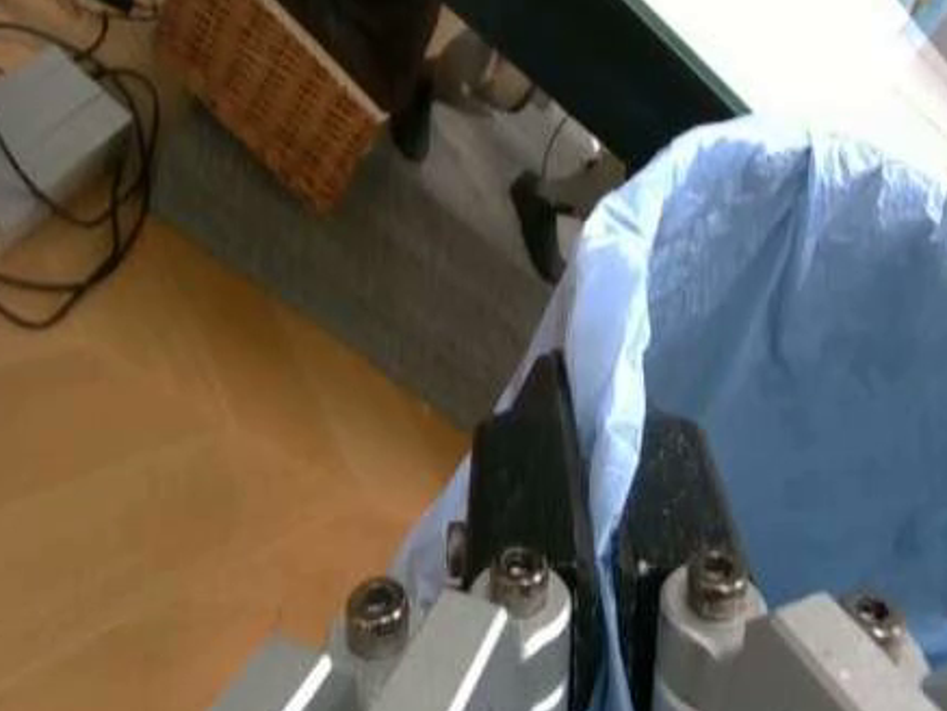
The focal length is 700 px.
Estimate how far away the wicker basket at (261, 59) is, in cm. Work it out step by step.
True span ~ 16.9 cm
Edges: (211, 108), (298, 24)
Span in the image = sqrt((298 - 211)**2 + (108 - 24)**2) = 121 px
Depth = focal length * true span / span in the image = 700 * 16.9 / 121 = 97.8 cm
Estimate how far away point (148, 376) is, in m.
0.888
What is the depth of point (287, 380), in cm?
101.4
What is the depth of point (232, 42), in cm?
90.9
